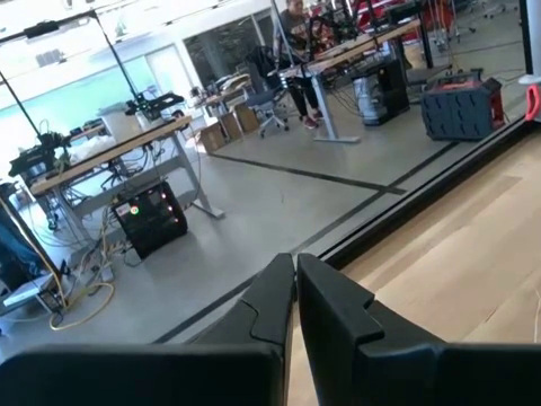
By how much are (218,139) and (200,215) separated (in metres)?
2.060

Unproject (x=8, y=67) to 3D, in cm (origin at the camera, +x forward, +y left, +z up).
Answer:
(344.7, 253.2, 131.1)

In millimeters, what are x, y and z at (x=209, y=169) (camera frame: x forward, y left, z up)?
(4975, 841, 452)

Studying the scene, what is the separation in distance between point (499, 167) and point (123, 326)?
2.426m

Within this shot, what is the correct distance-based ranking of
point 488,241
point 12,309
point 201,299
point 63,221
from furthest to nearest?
point 63,221 → point 12,309 → point 201,299 → point 488,241

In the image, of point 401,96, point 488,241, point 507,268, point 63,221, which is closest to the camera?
point 507,268

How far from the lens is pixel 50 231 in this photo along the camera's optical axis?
3447 millimetres

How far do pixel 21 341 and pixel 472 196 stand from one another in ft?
9.783

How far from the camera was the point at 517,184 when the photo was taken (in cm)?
41.5

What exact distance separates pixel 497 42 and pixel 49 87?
5.152 meters

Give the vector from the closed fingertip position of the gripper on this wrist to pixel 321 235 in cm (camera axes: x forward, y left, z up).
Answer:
(240.9, -34.2, -20.1)

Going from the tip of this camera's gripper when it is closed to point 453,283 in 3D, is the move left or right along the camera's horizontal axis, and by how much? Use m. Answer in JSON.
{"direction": "right", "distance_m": 0.152}

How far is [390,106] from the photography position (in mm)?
4069

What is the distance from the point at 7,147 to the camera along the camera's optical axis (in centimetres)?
343.6

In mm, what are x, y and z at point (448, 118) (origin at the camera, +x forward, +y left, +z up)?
(3000, -1449, 686)

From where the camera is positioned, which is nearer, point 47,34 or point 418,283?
point 418,283

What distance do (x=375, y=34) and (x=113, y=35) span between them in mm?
2877

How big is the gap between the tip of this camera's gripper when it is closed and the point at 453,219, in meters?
0.350

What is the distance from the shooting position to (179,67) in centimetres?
450.9

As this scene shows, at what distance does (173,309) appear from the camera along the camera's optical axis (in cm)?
233.5

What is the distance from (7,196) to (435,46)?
5.129 meters

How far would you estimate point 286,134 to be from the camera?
5158mm

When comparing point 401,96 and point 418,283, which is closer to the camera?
point 418,283

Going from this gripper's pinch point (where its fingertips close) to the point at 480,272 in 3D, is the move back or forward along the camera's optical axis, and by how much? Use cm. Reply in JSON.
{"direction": "forward", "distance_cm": 20.9}

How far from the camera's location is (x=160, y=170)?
3.491m

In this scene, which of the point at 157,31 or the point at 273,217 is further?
the point at 157,31

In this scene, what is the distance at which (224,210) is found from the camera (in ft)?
11.591
